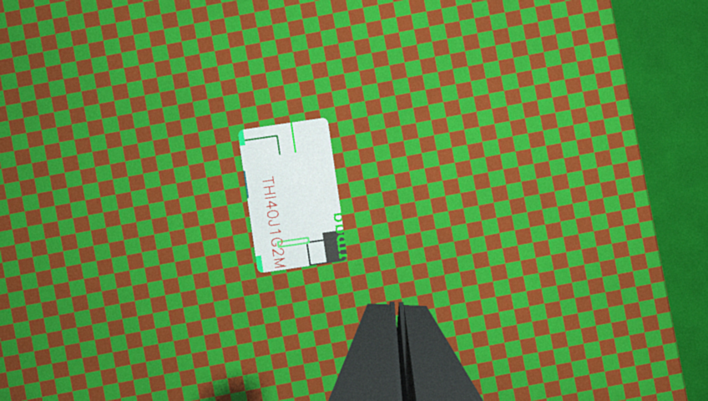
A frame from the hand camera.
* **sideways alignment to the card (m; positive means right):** -0.05
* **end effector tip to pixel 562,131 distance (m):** 0.26
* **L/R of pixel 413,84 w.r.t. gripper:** right
